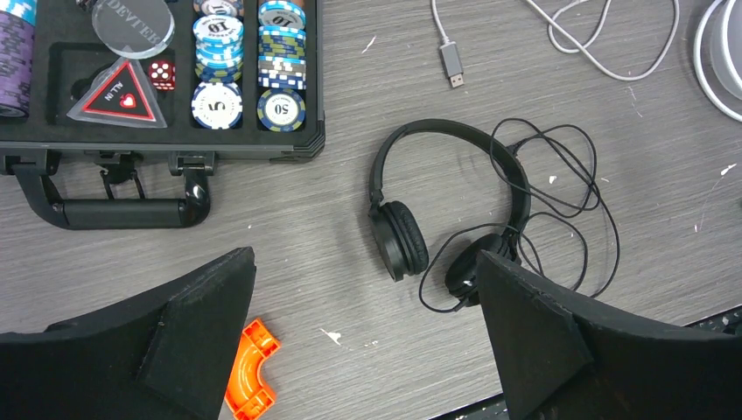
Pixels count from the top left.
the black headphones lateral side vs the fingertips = Right.
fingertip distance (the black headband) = 27.0 centimetres.
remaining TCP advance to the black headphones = 10.0 centimetres.
